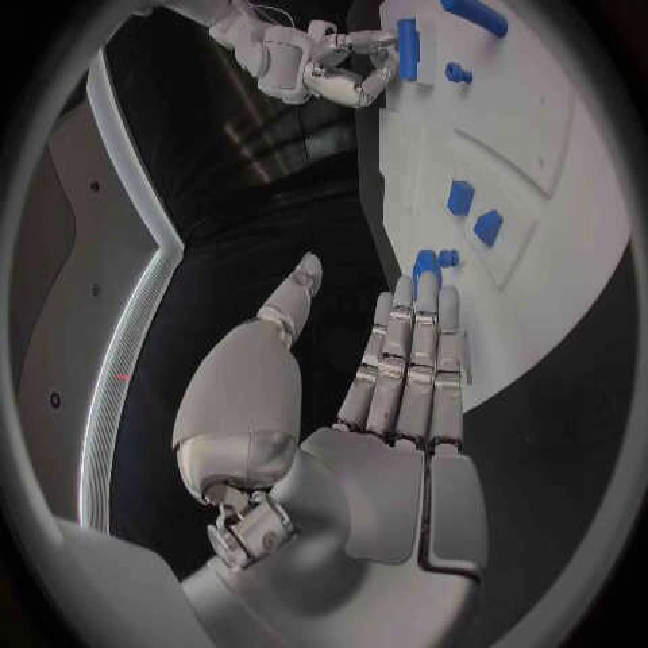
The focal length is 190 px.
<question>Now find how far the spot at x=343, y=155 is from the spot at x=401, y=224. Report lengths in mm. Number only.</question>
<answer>884</answer>
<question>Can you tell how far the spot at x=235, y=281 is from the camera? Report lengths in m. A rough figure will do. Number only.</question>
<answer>1.13</answer>
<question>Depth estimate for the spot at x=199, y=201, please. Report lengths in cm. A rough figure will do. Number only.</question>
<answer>117</answer>
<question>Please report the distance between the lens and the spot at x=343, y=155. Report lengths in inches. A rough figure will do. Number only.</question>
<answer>35</answer>
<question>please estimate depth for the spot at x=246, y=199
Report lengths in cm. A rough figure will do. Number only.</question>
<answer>118</answer>
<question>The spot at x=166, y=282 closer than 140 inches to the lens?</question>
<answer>Yes</answer>
